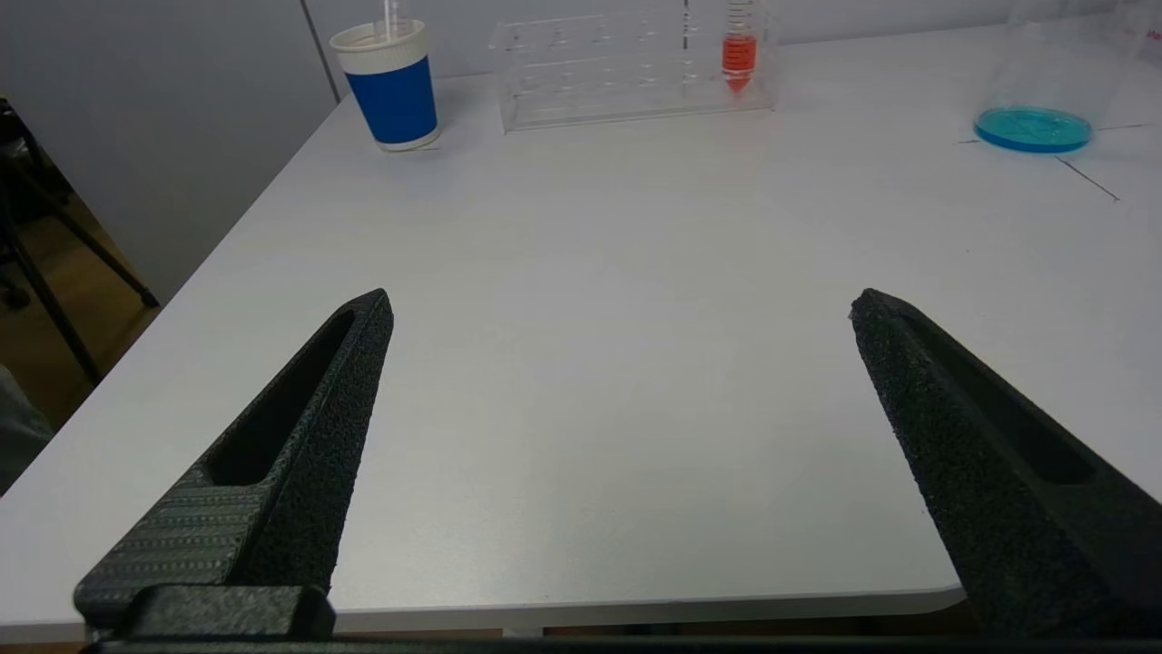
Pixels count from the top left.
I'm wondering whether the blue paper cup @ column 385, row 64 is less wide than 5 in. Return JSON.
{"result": true}

